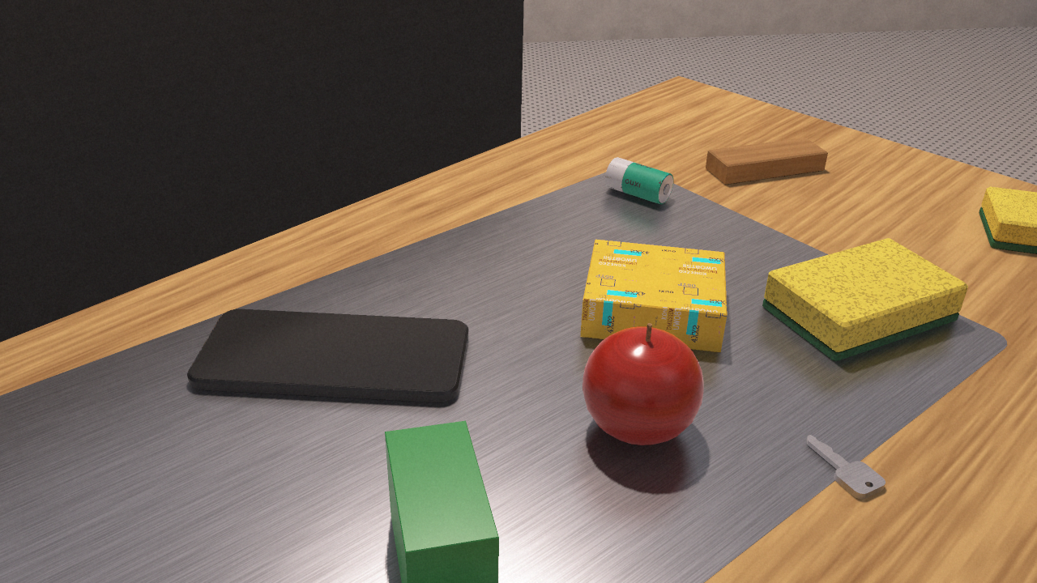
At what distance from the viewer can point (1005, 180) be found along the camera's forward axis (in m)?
0.81

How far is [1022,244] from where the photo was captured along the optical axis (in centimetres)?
69.6

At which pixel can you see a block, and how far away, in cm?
(440, 507), 39.0 cm

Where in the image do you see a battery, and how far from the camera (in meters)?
[639,180], 0.745 meters

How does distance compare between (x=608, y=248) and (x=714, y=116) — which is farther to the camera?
(x=714, y=116)

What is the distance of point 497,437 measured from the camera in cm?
51.0

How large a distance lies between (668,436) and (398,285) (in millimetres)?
237

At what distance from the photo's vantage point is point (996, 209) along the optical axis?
2.321 feet

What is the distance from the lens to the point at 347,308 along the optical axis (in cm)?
61.5

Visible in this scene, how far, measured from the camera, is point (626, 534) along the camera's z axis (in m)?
0.45

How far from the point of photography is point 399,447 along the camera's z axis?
421 mm

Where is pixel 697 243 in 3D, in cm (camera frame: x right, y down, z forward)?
(13.5, -3.6, 70.0)

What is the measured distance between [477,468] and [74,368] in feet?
0.94

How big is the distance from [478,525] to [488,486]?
0.10 metres

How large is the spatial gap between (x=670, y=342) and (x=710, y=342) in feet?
0.32

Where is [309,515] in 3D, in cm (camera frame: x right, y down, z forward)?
(-10.3, 11.1, 45.9)

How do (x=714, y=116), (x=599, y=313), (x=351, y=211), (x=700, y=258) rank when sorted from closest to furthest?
(x=599, y=313)
(x=700, y=258)
(x=351, y=211)
(x=714, y=116)

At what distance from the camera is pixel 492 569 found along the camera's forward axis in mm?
386
